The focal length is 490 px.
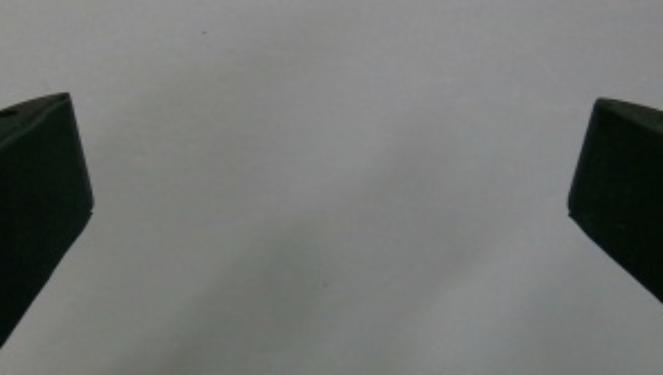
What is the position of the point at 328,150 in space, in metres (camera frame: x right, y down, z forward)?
(-0.001, -0.013, 0.166)

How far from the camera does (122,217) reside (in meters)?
0.151

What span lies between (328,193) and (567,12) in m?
0.124

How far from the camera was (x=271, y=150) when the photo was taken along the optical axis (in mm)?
164

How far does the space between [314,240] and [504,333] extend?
0.061 metres

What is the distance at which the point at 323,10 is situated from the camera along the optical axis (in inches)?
7.44

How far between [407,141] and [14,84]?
0.466ft

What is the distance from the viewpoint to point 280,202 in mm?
157

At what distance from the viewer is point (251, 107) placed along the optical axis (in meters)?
0.170

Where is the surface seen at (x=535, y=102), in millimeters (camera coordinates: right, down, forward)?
(73, -31, 178)

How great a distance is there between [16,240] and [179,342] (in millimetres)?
82

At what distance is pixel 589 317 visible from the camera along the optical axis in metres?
0.151

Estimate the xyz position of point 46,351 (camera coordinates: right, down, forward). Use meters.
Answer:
(-0.080, 0.046, 0.135)

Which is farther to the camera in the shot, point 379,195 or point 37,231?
point 379,195

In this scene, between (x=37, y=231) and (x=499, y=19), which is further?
(x=499, y=19)

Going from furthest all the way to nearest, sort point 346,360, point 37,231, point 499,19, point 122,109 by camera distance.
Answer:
1. point 499,19
2. point 122,109
3. point 346,360
4. point 37,231

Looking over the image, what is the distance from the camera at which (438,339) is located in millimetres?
145

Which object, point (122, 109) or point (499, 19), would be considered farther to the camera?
point (499, 19)

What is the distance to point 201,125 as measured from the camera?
0.545ft

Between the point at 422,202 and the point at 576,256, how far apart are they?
0.162ft

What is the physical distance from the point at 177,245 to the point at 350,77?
0.277ft

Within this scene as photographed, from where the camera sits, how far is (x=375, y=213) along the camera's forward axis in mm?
158

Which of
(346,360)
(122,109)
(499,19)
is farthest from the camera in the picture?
(499,19)
